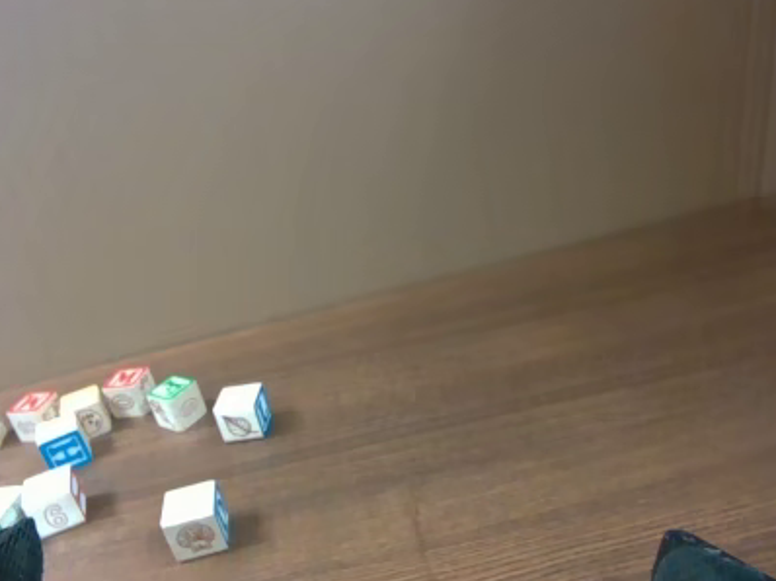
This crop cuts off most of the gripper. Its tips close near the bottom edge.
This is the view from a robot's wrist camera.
Query: Exercise: find the lateral displacement from the fingertips to the pale cream cube at (55, 505). Use a full sentence.
Result: The left-right offset of the pale cream cube at (55, 505) with respect to the end effector is 0.185 m to the left.
Query: How far must the jaws travel forward to reach the level of the pale cream cube at (55, 505)? Use a full sentence.
Result: Looking down the gripper's axis, the fingertips are behind the pale cream cube at (55, 505) by 0.241 m.
Query: In this picture, how far from the camera is the blue-lettered cube at (242, 406)? Use a full sentence.
Result: The distance between the camera and the blue-lettered cube at (242, 406) comes out to 0.444 m.
Query: Give me the side offset to the blue-lettered cube at (242, 406), measured from the fingertips. Use a full sentence.
Result: The horizontal offset in the image from the tool tip to the blue-lettered cube at (242, 406) is 0.075 m to the left.
